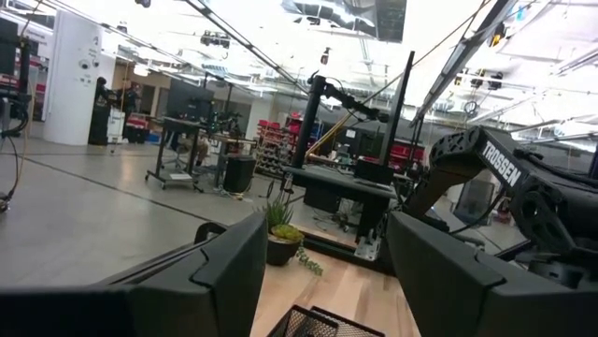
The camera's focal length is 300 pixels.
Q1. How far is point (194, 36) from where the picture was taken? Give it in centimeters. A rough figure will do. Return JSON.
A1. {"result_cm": 465}

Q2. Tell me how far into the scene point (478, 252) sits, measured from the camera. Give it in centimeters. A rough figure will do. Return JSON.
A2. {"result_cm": 7}

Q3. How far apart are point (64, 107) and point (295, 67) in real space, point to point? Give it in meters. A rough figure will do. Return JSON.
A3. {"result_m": 3.23}

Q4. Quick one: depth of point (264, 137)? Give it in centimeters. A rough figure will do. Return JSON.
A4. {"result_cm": 448}

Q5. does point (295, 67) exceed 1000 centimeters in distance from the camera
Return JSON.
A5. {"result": false}

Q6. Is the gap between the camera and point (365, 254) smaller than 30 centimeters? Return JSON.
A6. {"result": false}

